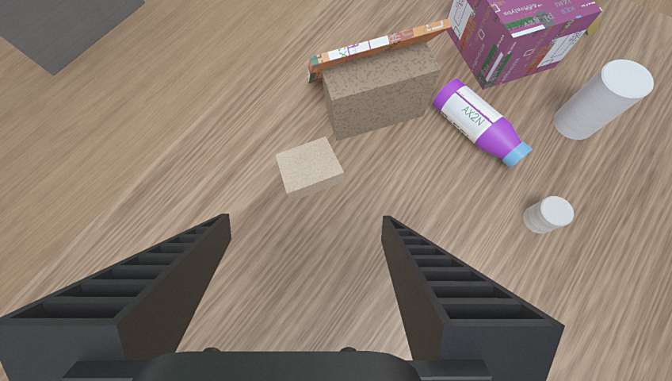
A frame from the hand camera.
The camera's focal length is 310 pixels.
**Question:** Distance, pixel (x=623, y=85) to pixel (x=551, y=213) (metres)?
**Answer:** 0.146 meters

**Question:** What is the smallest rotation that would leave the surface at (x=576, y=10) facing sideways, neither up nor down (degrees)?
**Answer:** 90°

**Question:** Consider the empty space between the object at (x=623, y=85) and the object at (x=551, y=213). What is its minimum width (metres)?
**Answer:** 0.104 meters

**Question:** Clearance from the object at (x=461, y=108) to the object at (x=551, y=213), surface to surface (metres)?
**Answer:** 0.047 meters

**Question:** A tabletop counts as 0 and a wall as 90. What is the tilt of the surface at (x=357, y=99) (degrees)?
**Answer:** 90°

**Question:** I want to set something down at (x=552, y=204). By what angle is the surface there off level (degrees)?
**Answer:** 0°

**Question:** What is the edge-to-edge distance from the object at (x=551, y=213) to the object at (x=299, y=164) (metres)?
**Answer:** 0.209 meters

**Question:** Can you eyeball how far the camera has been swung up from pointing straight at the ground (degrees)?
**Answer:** 21°

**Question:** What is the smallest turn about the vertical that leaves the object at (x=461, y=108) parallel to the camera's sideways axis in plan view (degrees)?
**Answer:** 52°

